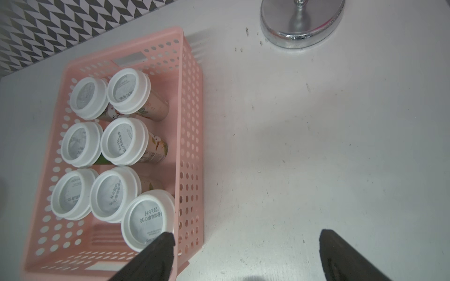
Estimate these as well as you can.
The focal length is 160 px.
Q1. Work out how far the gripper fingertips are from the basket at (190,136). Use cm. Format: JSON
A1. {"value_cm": 17.9}

